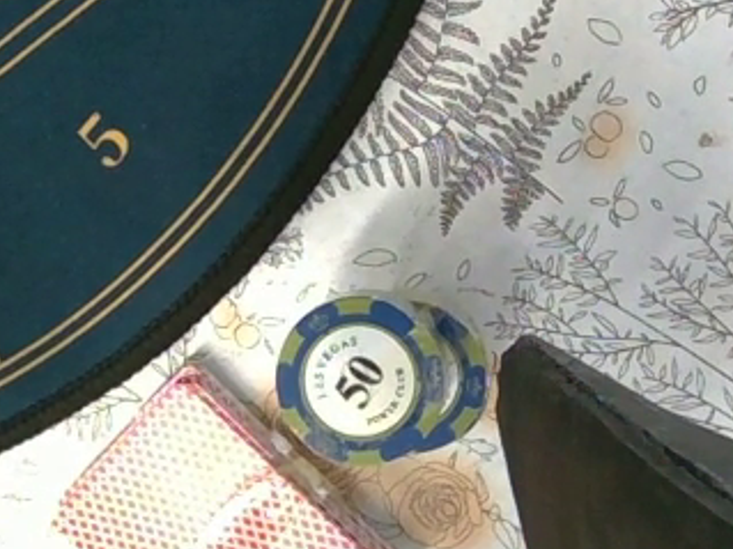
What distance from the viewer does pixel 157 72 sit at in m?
0.294

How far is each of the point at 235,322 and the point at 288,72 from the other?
7.8 cm

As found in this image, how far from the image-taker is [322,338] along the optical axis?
0.779 feet

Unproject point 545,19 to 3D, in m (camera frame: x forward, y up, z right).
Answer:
(0.290, 0.073, 0.050)

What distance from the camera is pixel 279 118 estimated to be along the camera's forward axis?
11.56 inches

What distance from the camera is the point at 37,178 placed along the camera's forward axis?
0.300 m

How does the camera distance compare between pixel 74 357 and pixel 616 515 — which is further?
pixel 74 357

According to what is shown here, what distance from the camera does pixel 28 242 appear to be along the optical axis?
0.993 feet

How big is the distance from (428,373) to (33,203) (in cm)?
14.2

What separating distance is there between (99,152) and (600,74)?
149 mm

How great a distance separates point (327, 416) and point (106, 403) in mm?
104

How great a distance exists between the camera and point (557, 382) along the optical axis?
125mm

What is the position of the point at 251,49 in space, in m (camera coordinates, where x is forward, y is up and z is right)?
(0.291, 0.067, -0.035)

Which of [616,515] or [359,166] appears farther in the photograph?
[359,166]

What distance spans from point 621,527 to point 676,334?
20.4 centimetres

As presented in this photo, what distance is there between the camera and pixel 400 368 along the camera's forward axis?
237 mm

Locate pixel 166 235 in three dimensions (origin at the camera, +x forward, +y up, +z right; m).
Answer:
(0.300, 0.012, -0.062)

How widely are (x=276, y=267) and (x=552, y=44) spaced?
10.3 cm

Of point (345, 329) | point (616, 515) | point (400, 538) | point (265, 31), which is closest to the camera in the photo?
point (616, 515)

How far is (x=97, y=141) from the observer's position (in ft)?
0.976

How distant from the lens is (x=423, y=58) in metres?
0.293

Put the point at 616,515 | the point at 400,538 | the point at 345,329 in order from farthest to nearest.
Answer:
the point at 400,538
the point at 345,329
the point at 616,515

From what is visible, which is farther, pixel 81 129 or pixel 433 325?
pixel 81 129
